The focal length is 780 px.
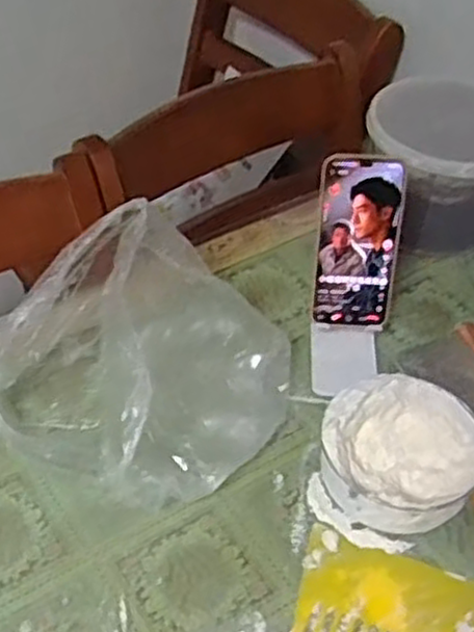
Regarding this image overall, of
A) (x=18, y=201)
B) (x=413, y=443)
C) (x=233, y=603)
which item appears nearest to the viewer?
(x=233, y=603)

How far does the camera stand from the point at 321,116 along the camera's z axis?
111.3 centimetres

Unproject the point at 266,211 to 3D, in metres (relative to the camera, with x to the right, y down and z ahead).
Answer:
(0.036, -0.125, 0.986)

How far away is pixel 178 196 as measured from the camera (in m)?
1.419

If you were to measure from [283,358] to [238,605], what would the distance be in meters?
0.251

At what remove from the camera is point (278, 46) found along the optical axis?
52.00 inches

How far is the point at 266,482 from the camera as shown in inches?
27.44

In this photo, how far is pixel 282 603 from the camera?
1.998ft

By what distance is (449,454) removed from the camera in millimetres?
686

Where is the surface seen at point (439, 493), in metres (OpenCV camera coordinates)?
(0.173, 0.152, 0.655)

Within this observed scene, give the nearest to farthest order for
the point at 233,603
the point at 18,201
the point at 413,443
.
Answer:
the point at 233,603 < the point at 413,443 < the point at 18,201

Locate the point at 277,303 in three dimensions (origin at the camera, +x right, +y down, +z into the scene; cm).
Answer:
(4.4, -1.2, 86.9)

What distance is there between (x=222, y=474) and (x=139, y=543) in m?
0.093

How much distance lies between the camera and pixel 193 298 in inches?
29.34

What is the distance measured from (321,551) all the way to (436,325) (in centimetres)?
30.2

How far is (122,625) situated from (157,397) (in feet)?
0.635

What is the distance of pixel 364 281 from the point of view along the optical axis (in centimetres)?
76.0

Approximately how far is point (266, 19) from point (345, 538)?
919mm

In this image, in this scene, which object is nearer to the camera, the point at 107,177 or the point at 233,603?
the point at 233,603

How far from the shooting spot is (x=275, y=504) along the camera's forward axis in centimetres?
68.1

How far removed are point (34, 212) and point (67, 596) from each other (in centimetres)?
43.0

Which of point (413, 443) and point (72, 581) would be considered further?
point (413, 443)
